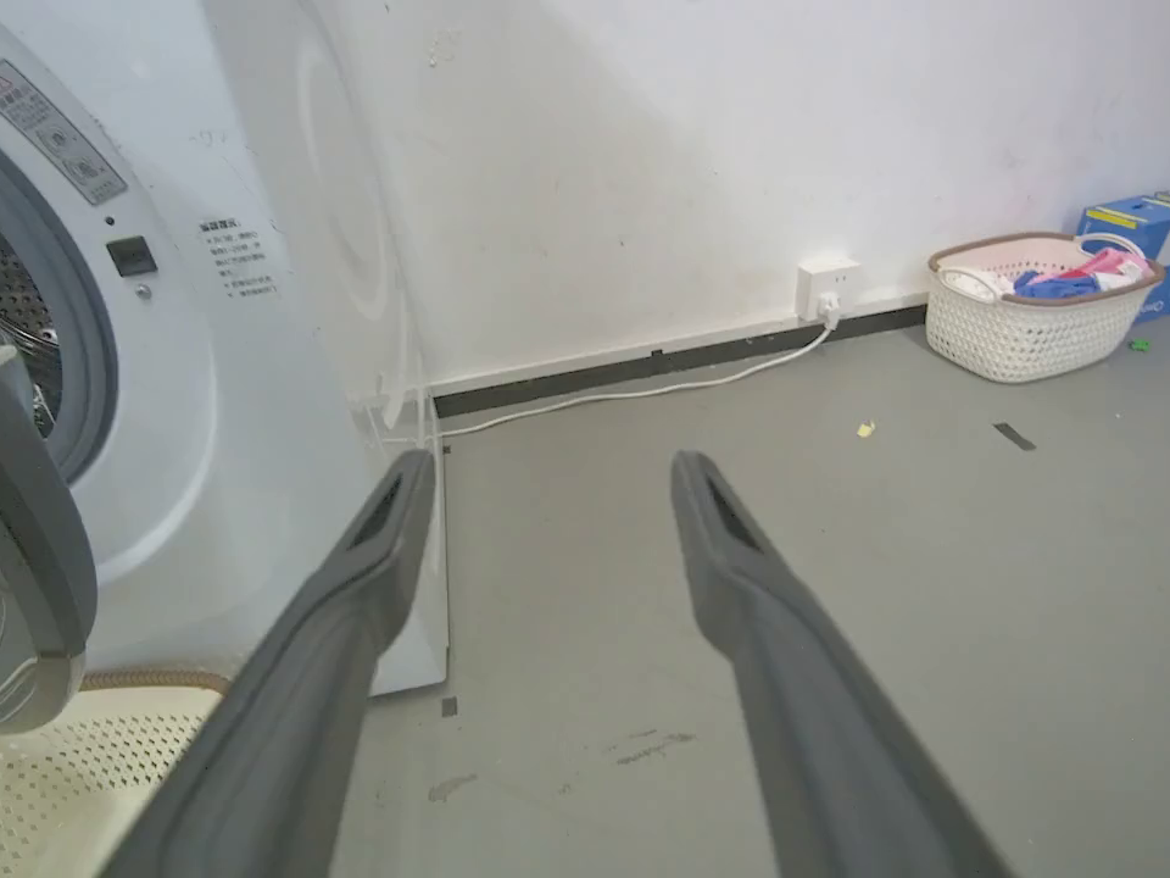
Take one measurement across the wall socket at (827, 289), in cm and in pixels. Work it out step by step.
Actual size: about 11.5 cm
Edge pixels: (796, 289), (862, 289)
Apparent size = 862 - 796 = 66 px
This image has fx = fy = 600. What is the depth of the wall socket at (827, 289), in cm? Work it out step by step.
Depth = focal length * actual size / apparent size = 600 * 11.5 / 66 = 104.5 cm
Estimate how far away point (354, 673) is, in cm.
7.5
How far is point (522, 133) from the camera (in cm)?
81.9
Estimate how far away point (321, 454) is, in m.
0.42
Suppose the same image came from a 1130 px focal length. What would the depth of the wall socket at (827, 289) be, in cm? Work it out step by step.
Depth = focal length * actual size / apparent size = 1130 * 11.5 / 66 = 196.9 cm
